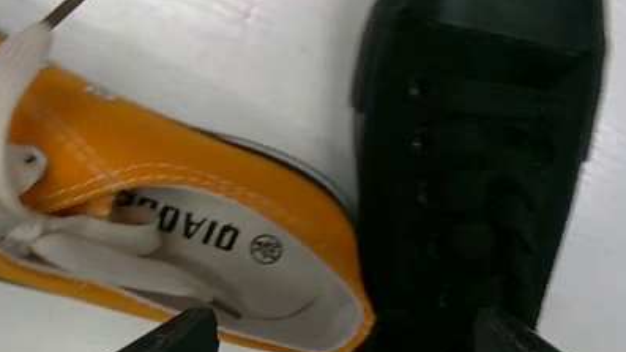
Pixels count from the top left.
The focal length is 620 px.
### If the photo were rotated 180 degrees, which side of the orange shoe at [5, 171] would the all-black shoe at [478, 81] be on, left or right?
a: left
b: right
a

### If the orange shoe at [5, 171] stays put and the all-black shoe at [478, 81] is nudged so they separate, which way is the all-black shoe at [478, 81] nudged, left or right, as the camera sees it?
a: right
b: left
a

